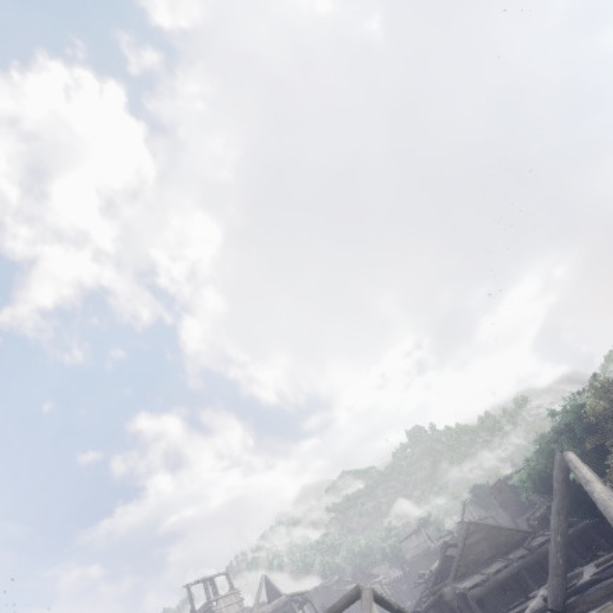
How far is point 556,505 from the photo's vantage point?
15683mm

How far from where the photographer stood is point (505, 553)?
38993 mm

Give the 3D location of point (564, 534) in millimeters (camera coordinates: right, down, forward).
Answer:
(7726, 7002, 15149)

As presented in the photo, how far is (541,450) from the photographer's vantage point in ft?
167

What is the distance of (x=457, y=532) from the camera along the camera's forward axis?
8054cm

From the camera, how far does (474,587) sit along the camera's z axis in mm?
37483

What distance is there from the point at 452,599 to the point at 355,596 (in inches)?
977

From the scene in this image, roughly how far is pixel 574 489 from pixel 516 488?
36.2 metres

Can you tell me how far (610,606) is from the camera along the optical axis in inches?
463

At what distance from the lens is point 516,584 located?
37.5 m

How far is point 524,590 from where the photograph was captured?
122 ft

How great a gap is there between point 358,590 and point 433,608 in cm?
3210

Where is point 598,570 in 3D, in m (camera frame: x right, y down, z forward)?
(9.85, 9.14, 17.27)

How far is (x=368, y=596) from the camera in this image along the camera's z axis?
18.2 metres

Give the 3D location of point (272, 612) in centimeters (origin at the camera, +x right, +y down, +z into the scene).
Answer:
(-396, 3071, 4578)

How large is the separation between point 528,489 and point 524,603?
1340 inches
